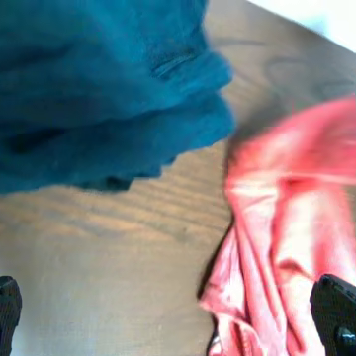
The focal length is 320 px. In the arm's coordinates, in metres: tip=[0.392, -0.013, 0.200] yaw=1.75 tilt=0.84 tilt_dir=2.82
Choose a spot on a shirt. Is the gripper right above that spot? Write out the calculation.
Shirt: pixel (283, 228)
Going straight down, the gripper lands at: (50, 270)
Offset right in the picture: about 0.257 m
Offset up in the picture: about 0.048 m
Picture right, in the arm's axes = (cos(yaw), sin(yaw)) = (cos(1.75), sin(1.75)) = (-0.178, 0.984)
Picture up, in the arm's axes = (-sin(yaw), cos(yaw)) = (-0.984, -0.178)
Move = offset right * picture right + offset up * picture up = 0.257 * (-0.178, 0.984) + 0.048 * (-0.984, -0.178) = (-0.093, 0.244) m
Target = tip + move = (0.392, -0.013) + (-0.093, 0.244) = (0.299, 0.231) m
Length of the move = sqrt((-0.093)^2 + 0.244^2) = 0.261 m
Lined up (within 0.02 m)? 0.261 >= 0.02, so no
